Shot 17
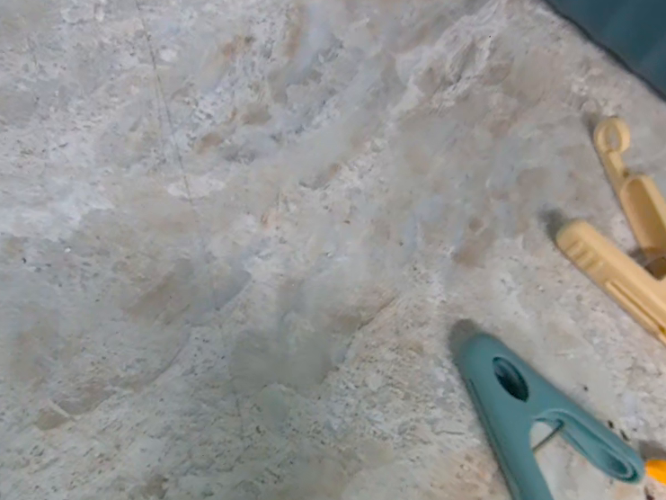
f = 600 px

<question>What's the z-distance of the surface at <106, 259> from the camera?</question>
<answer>178 millimeters.</answer>
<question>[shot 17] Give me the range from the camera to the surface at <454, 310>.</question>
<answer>185 millimeters.</answer>
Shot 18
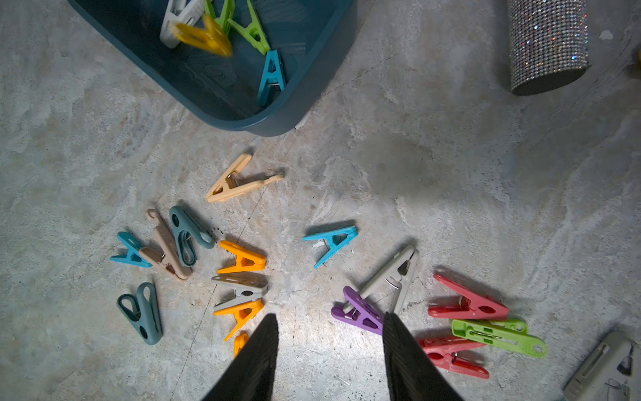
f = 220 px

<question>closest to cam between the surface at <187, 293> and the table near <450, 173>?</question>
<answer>The table near <450, 173>.</answer>
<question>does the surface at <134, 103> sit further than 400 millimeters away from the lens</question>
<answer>No.</answer>
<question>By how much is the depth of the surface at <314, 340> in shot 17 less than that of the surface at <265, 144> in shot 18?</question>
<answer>43 millimeters.</answer>
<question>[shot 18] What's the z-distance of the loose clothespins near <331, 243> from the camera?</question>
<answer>196 millimeters.</answer>
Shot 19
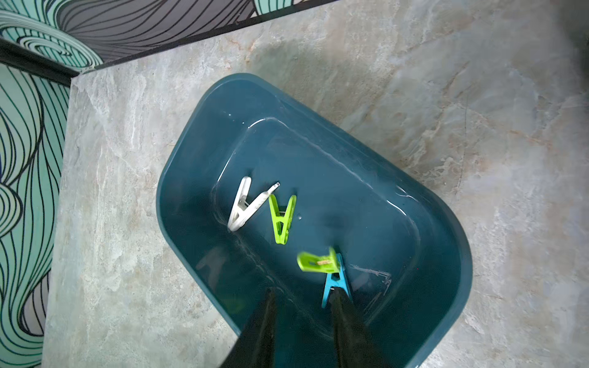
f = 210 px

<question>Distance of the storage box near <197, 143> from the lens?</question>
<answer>225 millimeters.</answer>
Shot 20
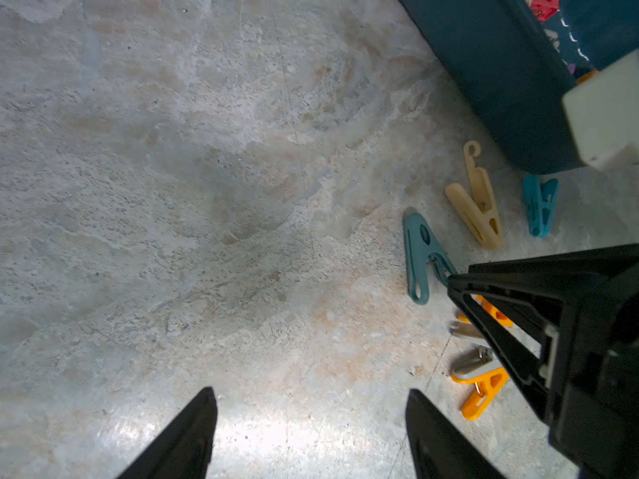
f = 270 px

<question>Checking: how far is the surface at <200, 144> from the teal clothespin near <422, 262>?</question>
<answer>159 millimeters.</answer>
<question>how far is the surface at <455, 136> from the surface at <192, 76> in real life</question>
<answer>191 millimeters.</answer>
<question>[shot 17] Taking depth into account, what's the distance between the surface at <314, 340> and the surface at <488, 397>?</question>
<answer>52 millimeters.</answer>
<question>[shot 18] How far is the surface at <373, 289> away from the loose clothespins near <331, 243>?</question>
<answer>49 millimeters.</answer>
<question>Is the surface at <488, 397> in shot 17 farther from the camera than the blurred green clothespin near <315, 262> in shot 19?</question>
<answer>No.</answer>
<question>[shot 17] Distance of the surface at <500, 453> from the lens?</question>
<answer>165 millimeters.</answer>
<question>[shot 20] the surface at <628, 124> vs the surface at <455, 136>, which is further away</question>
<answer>The surface at <455, 136>.</answer>
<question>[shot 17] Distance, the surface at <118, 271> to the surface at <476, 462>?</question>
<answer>117 millimeters.</answer>
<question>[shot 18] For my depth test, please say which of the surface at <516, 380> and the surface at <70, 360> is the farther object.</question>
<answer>The surface at <70, 360>.</answer>
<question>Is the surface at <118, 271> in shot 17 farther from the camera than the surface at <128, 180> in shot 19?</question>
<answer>No.</answer>
